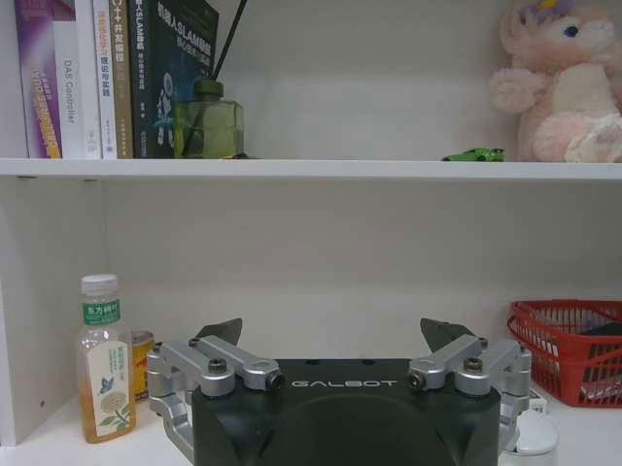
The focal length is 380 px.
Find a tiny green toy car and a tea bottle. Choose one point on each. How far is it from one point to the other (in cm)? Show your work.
Tiny green toy car: pixel (472, 154), depth ≈ 50.8 cm
Tea bottle: pixel (106, 359), depth ≈ 46.5 cm
Gap in the image plane ≈ 53.2 cm
Depth gap = 50.8 - 46.5 = 4.3 cm
Total distance = √(gap in the image plane² + depth gap²) = √(53.2² + 4.3²) = 53.4 cm
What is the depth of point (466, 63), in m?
0.65
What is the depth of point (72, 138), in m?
0.48
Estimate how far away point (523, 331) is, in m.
0.63
